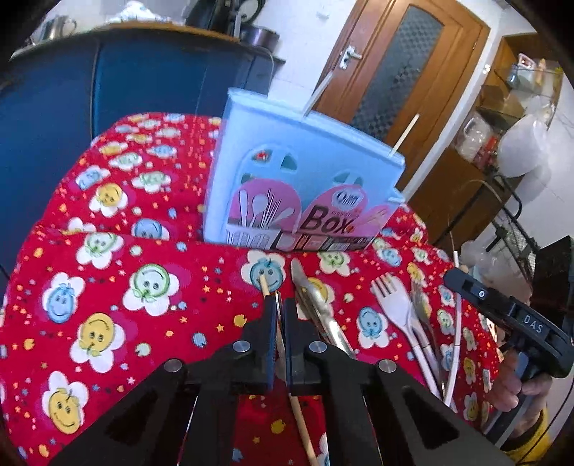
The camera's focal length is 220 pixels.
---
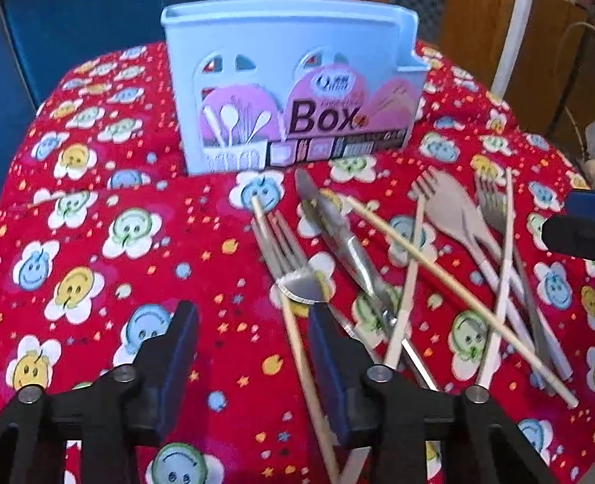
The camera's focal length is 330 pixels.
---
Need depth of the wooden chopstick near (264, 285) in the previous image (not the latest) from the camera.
Approximately 0.159m.
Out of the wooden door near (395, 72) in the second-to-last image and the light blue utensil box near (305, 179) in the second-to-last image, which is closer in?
Should be the light blue utensil box.
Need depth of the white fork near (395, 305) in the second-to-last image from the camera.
About 0.184m.
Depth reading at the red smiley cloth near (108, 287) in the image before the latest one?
Looks like 0.114m.
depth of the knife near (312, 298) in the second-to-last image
About 0.162m from the camera.
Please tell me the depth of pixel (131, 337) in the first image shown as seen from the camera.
0.102m, roughly.
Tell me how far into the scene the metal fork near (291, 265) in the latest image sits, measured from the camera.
The depth is 0.179m.
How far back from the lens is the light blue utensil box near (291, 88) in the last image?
Estimated at 0.188m.
